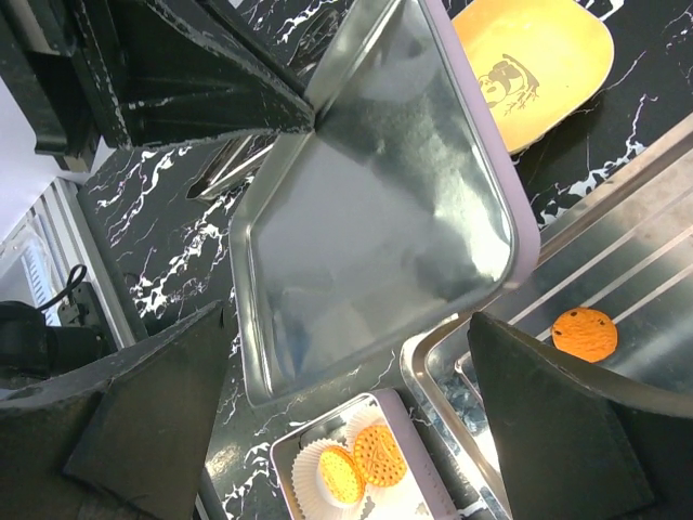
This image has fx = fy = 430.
[request] From the camera's view, which side of the thin orange cookie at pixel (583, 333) should I push, right or left, to slide it away from the lid?
[reply] Left.
[request] Seen from the camera, in which direction would pushing the lid sideways first bring it nearer to the thin orange cookie: left or right?
[reply] Right.
[request] Suppose you tipped the photo onto its side so its top edge faced right. Which of the lid or the thin orange cookie would sit nearer the right edge?
[reply] The lid.
[request] If the camera's near clipping plane were pushed steadily outward, which of the lid or the thin orange cookie would get clipped first?
[reply] The lid.
